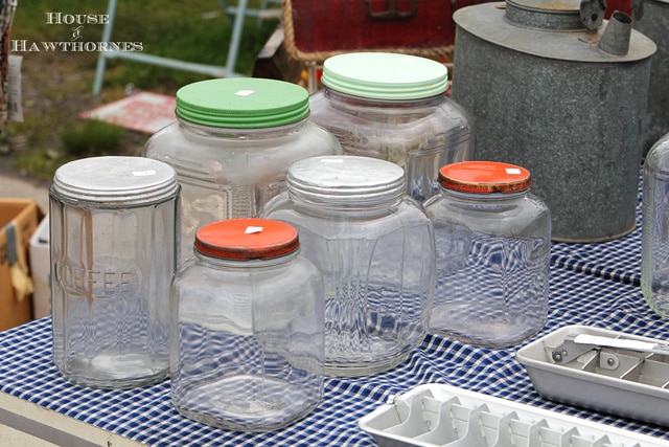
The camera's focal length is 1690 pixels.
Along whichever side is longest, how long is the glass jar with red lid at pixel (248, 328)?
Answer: 0.17 m
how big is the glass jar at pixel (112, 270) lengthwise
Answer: 0.19 m
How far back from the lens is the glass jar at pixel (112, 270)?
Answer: 1.40 m
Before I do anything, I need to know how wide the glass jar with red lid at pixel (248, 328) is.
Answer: 0.12 m
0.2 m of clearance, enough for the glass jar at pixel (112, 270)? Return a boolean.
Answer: true
